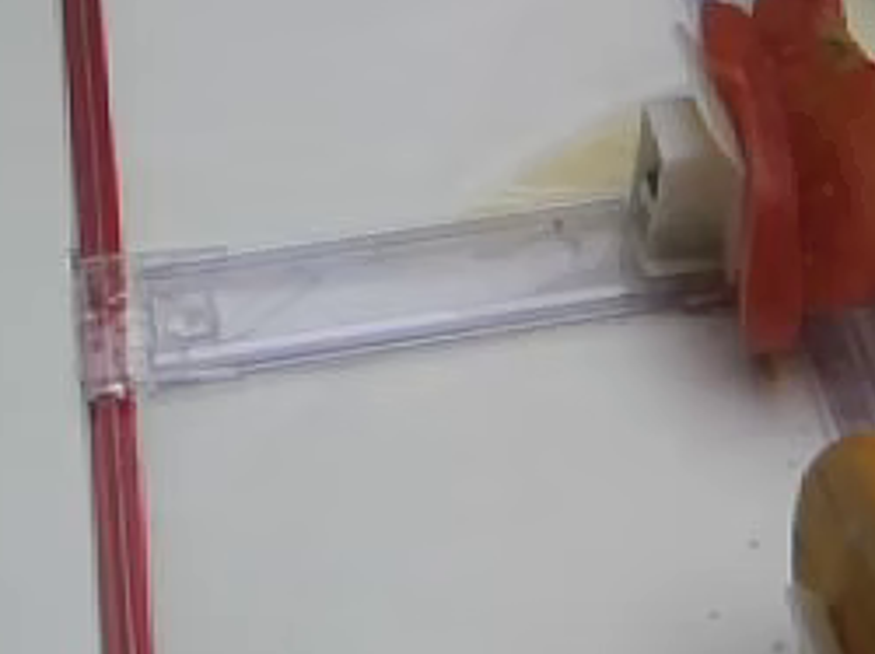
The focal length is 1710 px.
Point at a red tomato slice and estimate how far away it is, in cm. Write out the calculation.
Location: (768, 246)
Edges: (734, 8), (781, 351)
Span in the image = sqrt((781 - 734)^2 + (351 - 8)^2) = 346 px
Real span: about 7.8 cm
Depth = focal length * real span / span in the image = 1710 * 7.8 / 346 = 38.5 cm
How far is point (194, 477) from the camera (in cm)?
38.3
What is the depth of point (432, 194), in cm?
42.7
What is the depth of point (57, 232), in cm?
42.2
